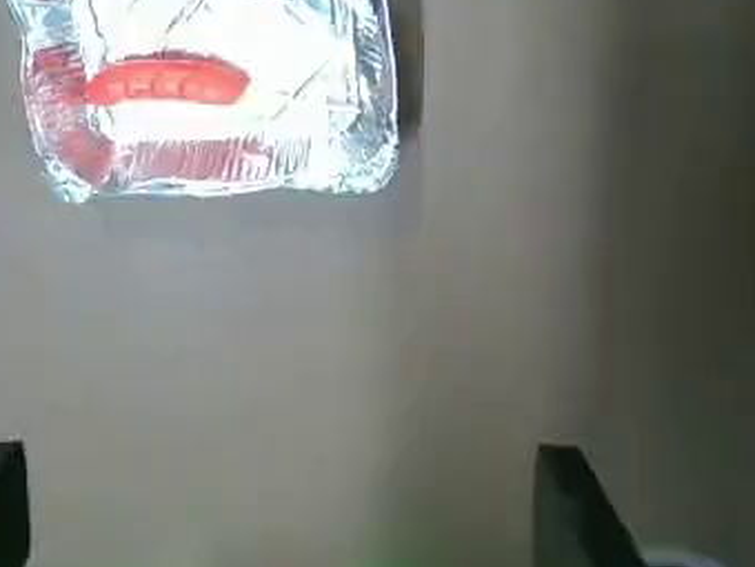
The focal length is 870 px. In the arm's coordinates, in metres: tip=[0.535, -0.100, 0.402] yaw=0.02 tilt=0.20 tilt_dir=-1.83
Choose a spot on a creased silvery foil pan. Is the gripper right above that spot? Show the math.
Creased silvery foil pan: pixel (287, 16)
Where the gripper would land: (365, 62)
Error right in the image ~ -0.047 m
Error up in the image ~ 0.027 m
Image right, in the arm's axes = (cos(yaw), sin(yaw)) = (cos(0.02), sin(0.02)) = (1.000, 0.020)
Image up, in the arm's axes = (-sin(yaw), cos(yaw)) = (-0.020, 1.000)
Move = error right * image right + error up * image up = -0.047 * (1.000, 0.020) + 0.027 * (-0.020, 1.000) = (-0.048, 0.026) m
Target = tip + move = (0.535, -0.100) + (-0.048, 0.026) = (0.487, -0.074) m
Distance to move = sqrt((-0.048)**2 + 0.026**2) = 0.055 m
Lined up (within 0.02 m)? 0.055 >= 0.02, so no
